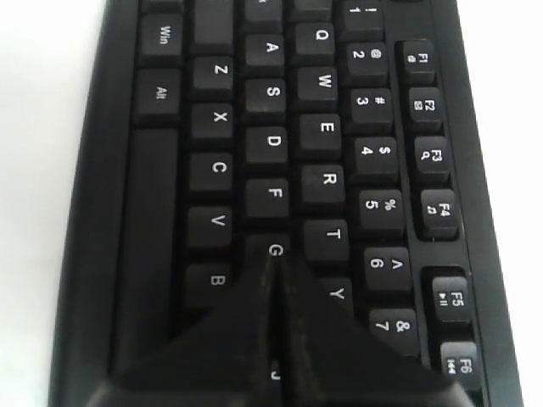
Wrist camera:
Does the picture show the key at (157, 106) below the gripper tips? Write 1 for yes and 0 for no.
0
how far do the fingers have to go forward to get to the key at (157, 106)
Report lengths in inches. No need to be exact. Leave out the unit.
2
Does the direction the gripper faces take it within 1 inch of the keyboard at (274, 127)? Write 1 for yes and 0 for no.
0
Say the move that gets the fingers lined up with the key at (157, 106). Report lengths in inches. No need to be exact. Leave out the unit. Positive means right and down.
[-2, -2]
